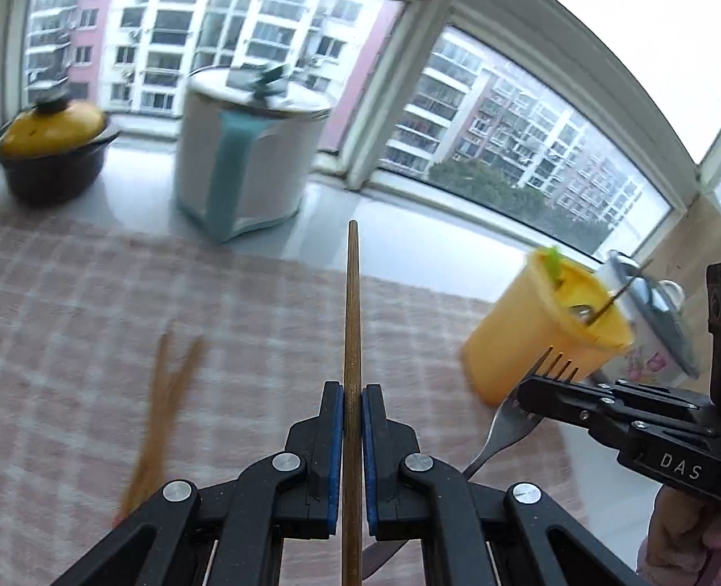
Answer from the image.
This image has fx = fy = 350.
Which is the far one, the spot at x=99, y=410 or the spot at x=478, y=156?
spot at x=478, y=156
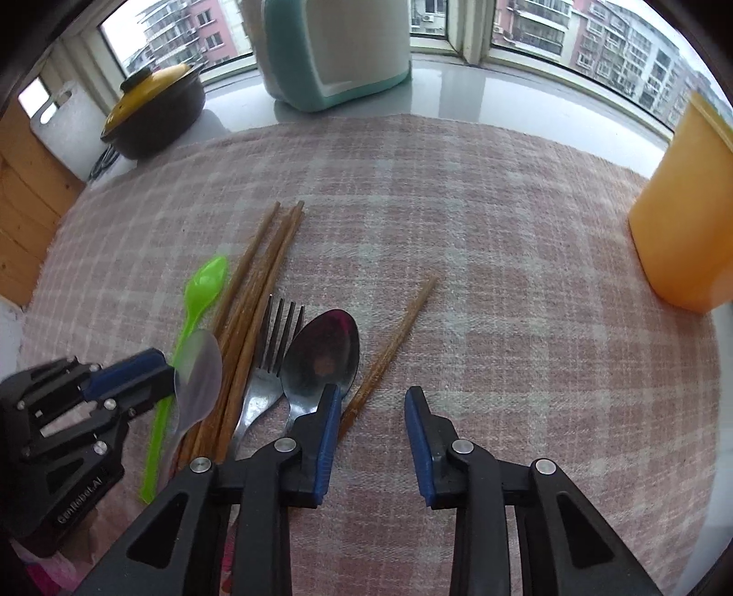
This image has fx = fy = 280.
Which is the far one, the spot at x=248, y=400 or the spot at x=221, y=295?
spot at x=221, y=295
